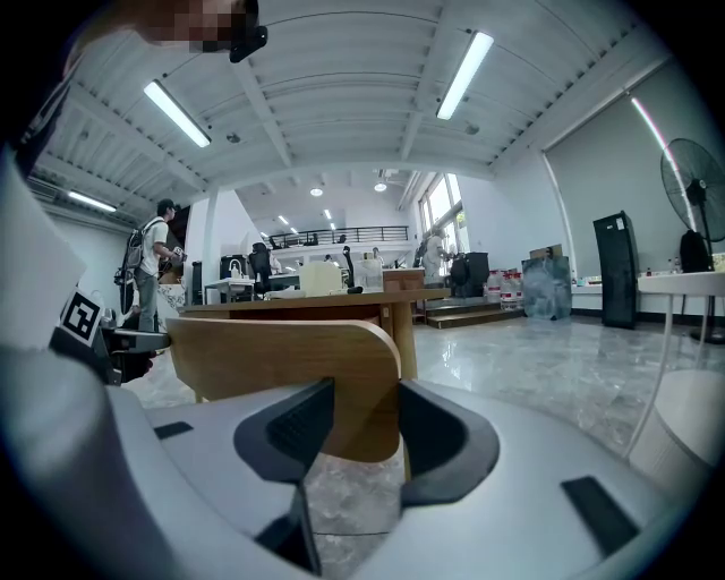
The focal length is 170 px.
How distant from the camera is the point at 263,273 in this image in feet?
8.659

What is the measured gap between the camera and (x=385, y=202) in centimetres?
695.5

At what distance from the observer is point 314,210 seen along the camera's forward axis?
677.0cm

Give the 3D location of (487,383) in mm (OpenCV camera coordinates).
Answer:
(599, 444, 674)

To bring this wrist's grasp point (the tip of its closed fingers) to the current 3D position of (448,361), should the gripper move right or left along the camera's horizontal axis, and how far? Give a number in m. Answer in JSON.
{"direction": "right", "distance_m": 0.550}

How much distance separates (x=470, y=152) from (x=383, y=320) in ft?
12.816

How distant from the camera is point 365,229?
23.429 feet

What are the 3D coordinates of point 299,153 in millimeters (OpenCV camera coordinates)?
(-1122, -2395, 2355)

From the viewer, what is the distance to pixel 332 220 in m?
6.886

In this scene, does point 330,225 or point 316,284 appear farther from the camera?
point 330,225

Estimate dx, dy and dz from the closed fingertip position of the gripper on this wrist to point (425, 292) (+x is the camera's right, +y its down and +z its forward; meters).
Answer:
(0.101, -0.053, 0.152)

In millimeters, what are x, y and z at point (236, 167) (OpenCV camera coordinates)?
(-2357, -2303, 2266)

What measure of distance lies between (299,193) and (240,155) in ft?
16.664

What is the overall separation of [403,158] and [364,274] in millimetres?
3130

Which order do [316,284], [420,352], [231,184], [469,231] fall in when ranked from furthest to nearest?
[469,231]
[231,184]
[420,352]
[316,284]

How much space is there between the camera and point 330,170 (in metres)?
2.582

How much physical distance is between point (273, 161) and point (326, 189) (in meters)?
4.847

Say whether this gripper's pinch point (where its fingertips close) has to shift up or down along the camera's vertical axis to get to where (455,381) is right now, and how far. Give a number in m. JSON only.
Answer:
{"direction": "down", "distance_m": 0.403}

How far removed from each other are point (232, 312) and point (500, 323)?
98.39 inches

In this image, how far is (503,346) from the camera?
108.7cm

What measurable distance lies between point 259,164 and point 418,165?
2.845 metres

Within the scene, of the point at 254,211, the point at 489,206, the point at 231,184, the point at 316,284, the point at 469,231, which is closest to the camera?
the point at 316,284

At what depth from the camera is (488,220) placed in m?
3.139

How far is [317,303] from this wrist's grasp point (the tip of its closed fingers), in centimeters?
16.2

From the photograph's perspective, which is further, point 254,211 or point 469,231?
point 254,211

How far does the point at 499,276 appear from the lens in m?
2.406

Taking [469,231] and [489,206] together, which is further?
[469,231]
